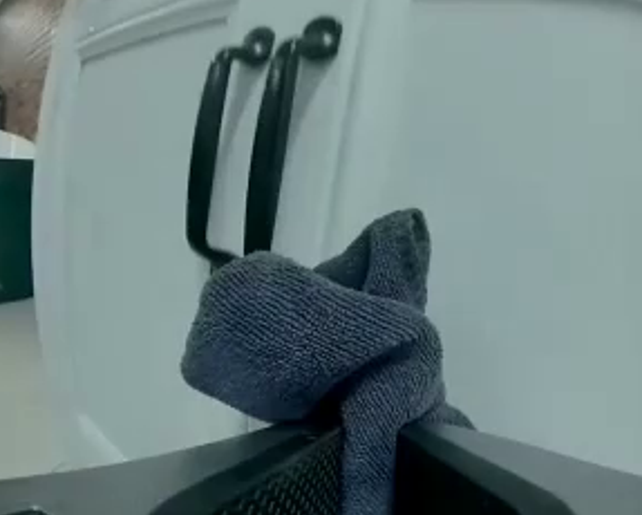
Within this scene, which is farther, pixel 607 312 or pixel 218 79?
pixel 218 79

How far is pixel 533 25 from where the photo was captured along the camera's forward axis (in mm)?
86

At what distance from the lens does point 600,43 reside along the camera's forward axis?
0.075 m

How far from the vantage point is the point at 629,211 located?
0.079 meters

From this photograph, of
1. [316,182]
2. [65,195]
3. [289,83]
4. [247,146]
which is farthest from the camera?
[65,195]

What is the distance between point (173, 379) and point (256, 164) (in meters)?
0.164

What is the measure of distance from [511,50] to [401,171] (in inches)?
2.29

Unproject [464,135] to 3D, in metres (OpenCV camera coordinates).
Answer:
(0.048, -0.042, 0.104)

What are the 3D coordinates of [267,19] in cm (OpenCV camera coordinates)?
(-2.9, -11.5, 14.4)

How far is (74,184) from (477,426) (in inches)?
13.41

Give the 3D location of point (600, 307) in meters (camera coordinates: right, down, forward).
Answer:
(0.089, 0.017, 0.086)

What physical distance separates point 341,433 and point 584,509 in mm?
67

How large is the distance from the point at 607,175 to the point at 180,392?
0.823 feet

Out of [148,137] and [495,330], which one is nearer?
[495,330]

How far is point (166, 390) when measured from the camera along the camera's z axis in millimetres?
220

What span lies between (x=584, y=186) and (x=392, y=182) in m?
0.066

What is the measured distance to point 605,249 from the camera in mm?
84

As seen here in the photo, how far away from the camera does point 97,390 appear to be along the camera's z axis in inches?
11.48

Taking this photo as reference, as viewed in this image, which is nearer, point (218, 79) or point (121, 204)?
point (218, 79)

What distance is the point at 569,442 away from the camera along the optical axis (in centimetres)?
9.4

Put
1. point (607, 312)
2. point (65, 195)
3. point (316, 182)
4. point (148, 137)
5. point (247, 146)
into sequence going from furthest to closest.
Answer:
point (65, 195) > point (148, 137) > point (247, 146) > point (316, 182) > point (607, 312)

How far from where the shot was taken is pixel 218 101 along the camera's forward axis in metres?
0.135

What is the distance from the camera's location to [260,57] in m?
0.142
